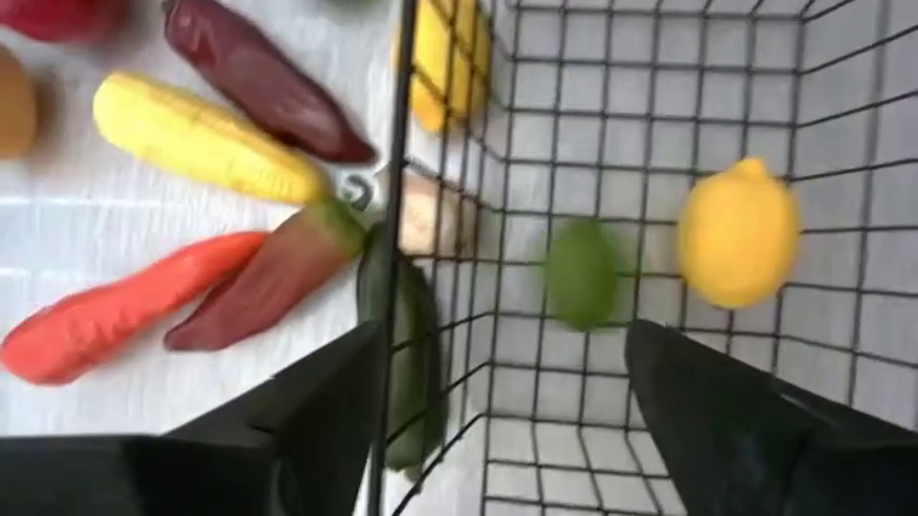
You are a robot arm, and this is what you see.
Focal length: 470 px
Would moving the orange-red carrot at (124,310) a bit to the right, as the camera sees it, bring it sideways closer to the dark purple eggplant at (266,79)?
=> yes
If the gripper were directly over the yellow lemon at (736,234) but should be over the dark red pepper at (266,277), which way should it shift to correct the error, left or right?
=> left
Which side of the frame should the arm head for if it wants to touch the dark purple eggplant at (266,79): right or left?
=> left
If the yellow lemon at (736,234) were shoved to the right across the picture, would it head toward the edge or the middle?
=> the edge
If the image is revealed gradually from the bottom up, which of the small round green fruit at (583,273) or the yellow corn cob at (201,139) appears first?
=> the small round green fruit
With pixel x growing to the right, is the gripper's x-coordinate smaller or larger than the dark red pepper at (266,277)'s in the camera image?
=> larger
